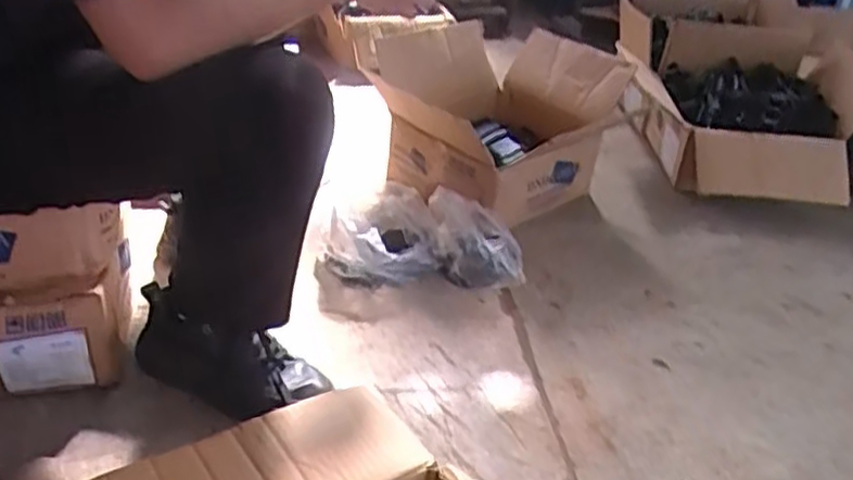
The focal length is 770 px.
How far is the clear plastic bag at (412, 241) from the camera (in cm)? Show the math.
Endpoints: (323, 250), (522, 255)
Actual size ~ 33.2 cm
Size in the image = sqrt((522 - 323)**2 + (255 - 250)**2) = 199 px
Depth = focal length * actual size / size in the image = 770 * 33.2 / 199 = 128.5 cm
